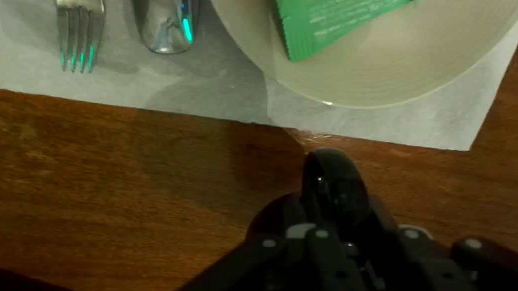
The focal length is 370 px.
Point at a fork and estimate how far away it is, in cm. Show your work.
Position in the image: (81, 35)
Endpoints: (59, 36), (101, 36)
Apparent size = 101 - 59 = 42 px
Actual size: about 2.5 cm
Depth = focal length * actual size / apparent size = 370 * 2.5 / 42 = 22.0 cm
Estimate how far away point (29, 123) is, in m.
0.24
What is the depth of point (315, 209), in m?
0.16
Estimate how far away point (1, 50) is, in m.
0.22
